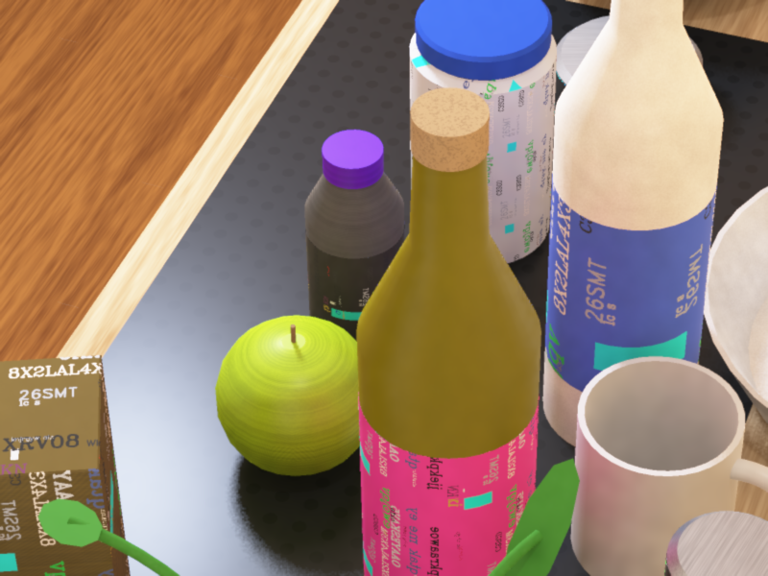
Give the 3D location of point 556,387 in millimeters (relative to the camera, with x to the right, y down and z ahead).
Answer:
(85, 49, 1188)

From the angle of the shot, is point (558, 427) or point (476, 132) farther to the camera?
point (558, 427)

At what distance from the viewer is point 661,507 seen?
1.084 metres

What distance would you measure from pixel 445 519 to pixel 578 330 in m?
0.167

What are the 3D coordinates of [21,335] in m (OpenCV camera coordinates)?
(-0.336, 0.044, 2.236)

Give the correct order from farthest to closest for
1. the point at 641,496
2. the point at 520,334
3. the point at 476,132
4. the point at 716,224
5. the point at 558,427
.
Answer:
the point at 716,224, the point at 558,427, the point at 641,496, the point at 520,334, the point at 476,132

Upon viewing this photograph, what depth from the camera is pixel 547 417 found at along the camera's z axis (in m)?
1.212

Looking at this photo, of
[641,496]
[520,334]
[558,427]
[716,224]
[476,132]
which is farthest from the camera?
[716,224]

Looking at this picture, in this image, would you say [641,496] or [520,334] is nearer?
[520,334]

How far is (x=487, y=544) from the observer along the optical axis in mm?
1031

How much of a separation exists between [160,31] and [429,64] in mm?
1391

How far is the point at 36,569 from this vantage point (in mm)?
1013

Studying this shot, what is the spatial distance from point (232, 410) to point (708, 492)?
9.07 inches

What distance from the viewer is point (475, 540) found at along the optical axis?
1.026 meters

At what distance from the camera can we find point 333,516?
45.99 inches

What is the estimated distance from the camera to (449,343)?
0.958 m

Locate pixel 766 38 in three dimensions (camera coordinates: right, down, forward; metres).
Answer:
(0.229, -0.149, 1.444)

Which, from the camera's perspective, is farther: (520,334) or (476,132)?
(520,334)

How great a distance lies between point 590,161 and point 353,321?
198mm

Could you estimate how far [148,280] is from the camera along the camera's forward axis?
129.4cm

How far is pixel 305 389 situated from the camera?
1.139 metres

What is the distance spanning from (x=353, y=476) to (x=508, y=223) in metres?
0.173

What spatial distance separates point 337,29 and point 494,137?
255 mm
